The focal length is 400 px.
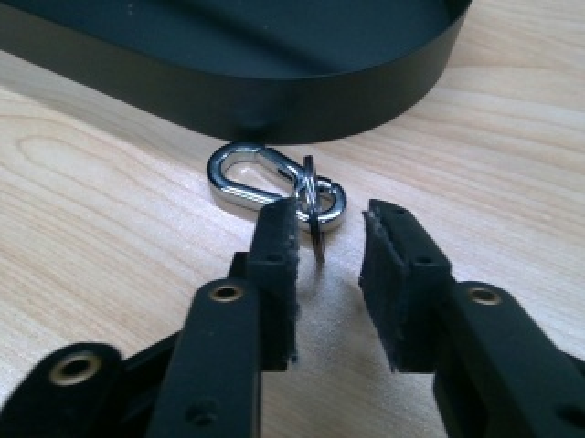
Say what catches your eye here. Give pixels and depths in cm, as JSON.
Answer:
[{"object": "tray", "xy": [278, 101], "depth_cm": 12.3}]

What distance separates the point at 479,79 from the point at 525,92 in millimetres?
18

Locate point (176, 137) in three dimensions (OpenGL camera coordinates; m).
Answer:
(-0.042, 0.029, -0.145)

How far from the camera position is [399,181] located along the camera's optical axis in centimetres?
13.4

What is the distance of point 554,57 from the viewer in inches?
6.61

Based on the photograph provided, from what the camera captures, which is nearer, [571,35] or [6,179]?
[6,179]

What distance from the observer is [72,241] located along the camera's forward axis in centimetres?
12.3

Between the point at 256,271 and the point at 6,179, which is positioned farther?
the point at 6,179

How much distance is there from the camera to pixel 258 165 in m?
0.138

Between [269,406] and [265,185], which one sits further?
[265,185]

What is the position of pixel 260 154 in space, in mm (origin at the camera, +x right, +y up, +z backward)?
(-11, 22, -137)

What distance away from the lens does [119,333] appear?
0.109 meters

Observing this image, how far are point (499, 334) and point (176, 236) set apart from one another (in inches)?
3.71

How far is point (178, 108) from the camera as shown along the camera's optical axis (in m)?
0.139

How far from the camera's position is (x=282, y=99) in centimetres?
12.3

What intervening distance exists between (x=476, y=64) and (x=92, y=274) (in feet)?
0.543

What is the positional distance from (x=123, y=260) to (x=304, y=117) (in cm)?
7.2

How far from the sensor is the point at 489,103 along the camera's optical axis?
6.04 inches
